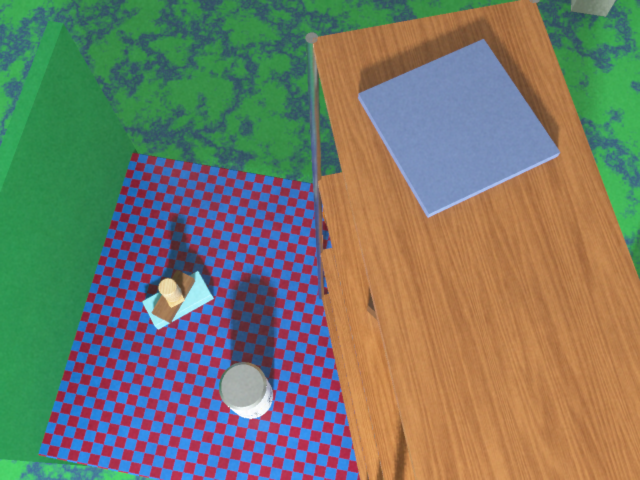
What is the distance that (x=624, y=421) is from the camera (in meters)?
0.385

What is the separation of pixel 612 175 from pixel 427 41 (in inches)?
75.39

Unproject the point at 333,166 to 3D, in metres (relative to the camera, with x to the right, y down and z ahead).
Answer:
(0.043, -0.233, 2.207)

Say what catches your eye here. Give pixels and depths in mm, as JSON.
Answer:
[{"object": "tile", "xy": [457, 127], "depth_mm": 441}, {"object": "cylinder", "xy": [170, 290], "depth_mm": 1025}]

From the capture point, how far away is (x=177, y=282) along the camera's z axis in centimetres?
108.7

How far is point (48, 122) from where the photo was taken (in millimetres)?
894

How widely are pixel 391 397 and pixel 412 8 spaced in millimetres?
2039

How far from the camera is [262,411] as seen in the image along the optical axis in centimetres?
102.6

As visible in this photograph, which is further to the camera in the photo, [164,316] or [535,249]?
[164,316]

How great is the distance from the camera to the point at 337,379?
107.4 centimetres

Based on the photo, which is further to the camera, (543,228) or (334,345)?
(334,345)

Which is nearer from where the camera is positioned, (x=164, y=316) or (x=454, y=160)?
(x=454, y=160)

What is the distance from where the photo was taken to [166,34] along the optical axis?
238.0 cm

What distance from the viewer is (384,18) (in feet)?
7.846

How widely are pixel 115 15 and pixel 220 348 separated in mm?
1713

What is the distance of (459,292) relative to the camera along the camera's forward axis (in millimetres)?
411

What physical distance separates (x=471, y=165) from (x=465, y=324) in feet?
0.327

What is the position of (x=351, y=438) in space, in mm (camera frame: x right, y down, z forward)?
(47, 298, 1045)
